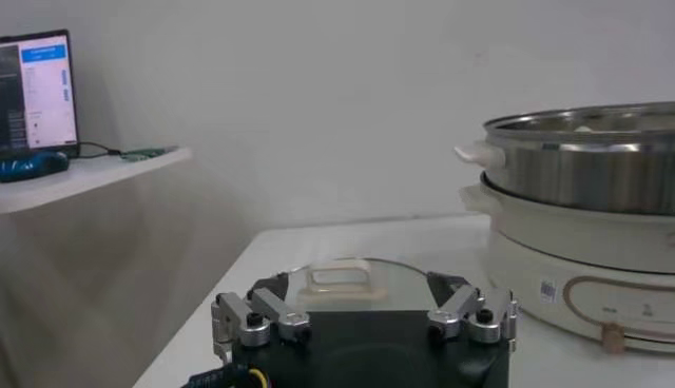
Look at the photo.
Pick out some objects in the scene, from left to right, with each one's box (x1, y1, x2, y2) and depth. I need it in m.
- laptop: [0, 31, 78, 159], 0.718 m
- blue computer mouse: [0, 151, 70, 182], 0.469 m
- glass pot lid: [285, 258, 437, 312], 0.463 m
- white electric steamer pot: [456, 102, 675, 352], 0.324 m

